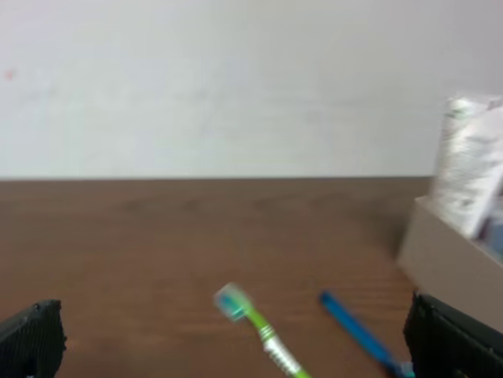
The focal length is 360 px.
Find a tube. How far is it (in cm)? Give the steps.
Pixel: (490, 126)
Edges: (436, 213), (502, 98)
Apparent size = √((502 − 436)² + (213 − 98)²) = 133 px
Physical size ≈ 12.6 cm
Distance from the camera = focal length × physical size / apparent size = 360 × 12.6 / 133 = 34.1 cm
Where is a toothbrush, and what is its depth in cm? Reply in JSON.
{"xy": [233, 304], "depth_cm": 35.7}
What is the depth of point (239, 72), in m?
0.561
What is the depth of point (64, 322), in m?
0.326
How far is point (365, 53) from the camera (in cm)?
58.0
